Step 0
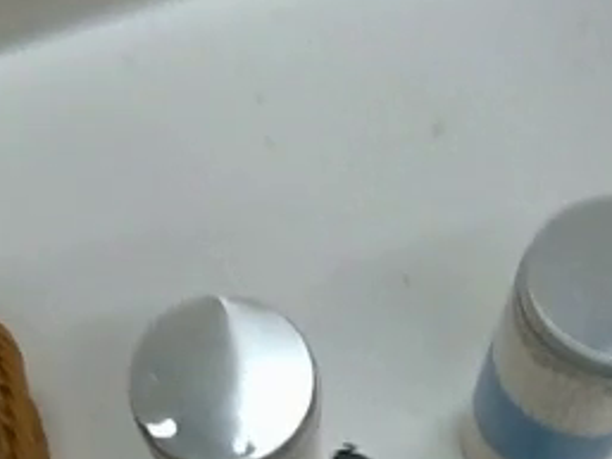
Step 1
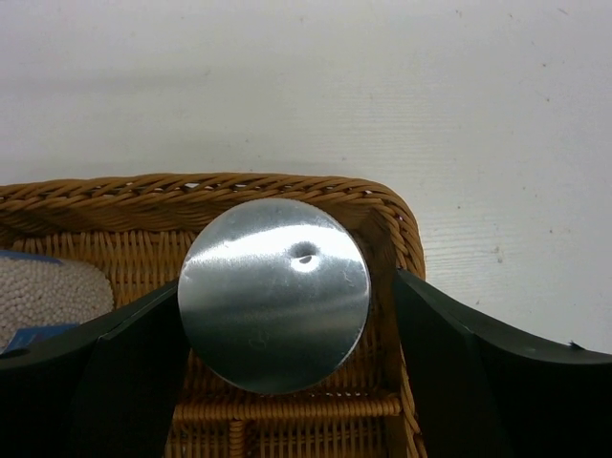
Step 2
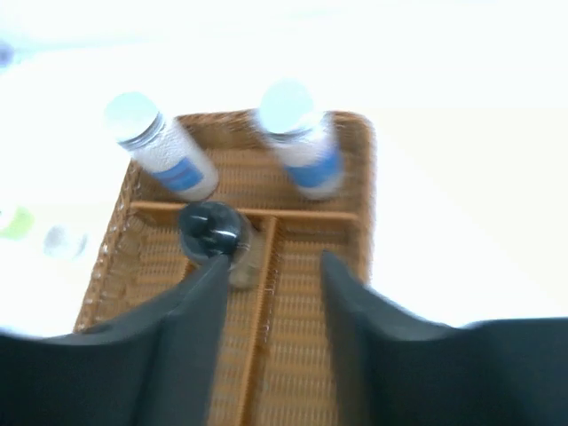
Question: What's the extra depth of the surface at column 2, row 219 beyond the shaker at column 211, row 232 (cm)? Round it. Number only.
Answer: 8

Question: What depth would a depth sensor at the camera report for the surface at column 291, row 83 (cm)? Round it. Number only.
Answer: 29

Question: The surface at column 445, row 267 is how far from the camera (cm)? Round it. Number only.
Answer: 36

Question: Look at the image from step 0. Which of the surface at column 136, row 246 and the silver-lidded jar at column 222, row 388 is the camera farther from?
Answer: surface at column 136, row 246

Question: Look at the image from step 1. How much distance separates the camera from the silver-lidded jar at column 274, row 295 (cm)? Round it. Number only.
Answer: 11

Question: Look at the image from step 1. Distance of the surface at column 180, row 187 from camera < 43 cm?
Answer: Yes.

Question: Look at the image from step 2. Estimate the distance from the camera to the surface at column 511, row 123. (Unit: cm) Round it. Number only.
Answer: 41

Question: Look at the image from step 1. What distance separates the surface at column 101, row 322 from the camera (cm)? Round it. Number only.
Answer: 9

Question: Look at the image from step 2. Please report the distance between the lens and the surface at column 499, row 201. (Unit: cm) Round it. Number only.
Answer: 37

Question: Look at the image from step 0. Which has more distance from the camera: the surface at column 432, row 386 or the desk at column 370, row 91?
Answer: desk at column 370, row 91

